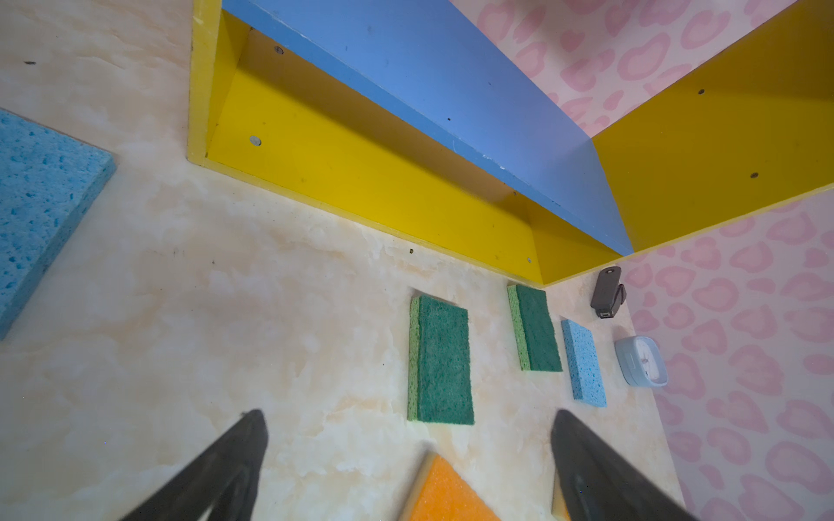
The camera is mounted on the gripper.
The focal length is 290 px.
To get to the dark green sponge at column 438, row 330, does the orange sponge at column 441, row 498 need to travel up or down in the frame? up
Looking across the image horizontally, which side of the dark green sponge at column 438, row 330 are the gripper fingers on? left
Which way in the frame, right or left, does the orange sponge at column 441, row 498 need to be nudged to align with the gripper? left
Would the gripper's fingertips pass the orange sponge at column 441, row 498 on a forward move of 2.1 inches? No
